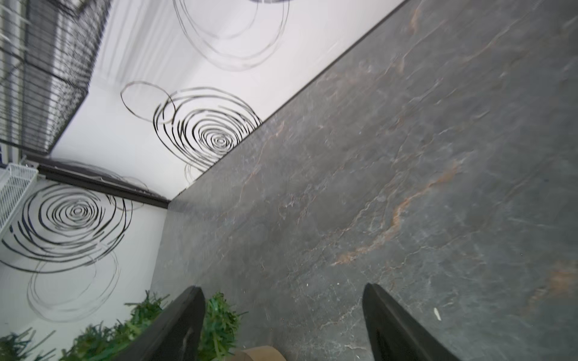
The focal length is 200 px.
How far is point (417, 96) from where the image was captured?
0.843 ft

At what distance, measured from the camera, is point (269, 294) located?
1.041ft

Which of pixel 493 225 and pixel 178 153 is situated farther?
pixel 178 153

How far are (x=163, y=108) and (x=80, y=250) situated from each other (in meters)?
0.507

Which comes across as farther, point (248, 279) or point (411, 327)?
point (248, 279)

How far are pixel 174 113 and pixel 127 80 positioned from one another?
0.108 meters

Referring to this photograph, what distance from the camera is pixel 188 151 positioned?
25.08 inches

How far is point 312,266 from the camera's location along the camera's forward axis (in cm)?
28.1

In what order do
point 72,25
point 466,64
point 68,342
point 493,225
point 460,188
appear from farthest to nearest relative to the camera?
point 68,342 → point 72,25 → point 466,64 → point 460,188 → point 493,225

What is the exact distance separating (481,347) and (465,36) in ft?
0.985

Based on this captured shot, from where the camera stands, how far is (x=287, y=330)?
276 millimetres

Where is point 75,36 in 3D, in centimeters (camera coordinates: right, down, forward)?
(-36.3, -23.4, 35.3)

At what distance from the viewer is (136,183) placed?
76.9 centimetres

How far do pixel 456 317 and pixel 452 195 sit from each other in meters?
0.102

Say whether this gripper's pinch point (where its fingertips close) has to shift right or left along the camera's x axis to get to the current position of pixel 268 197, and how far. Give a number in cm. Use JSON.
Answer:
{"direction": "left", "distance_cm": 2.9}

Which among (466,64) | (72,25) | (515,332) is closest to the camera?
(515,332)

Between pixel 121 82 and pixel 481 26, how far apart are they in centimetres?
62.8

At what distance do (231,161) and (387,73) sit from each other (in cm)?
40.3

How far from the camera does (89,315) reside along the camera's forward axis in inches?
23.14

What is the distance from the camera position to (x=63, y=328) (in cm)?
54.6

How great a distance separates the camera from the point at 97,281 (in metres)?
0.625

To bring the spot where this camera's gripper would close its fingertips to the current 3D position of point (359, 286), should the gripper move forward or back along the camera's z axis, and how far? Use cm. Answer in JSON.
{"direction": "forward", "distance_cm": 13.7}

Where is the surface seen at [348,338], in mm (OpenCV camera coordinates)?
(72, 164, 224)

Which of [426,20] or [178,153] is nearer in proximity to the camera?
[426,20]

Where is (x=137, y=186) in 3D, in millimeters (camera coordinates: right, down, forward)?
(-563, 22, 782)

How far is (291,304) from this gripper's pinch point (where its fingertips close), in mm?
221

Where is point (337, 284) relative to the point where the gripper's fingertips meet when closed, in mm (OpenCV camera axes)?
(67, 70, 155)
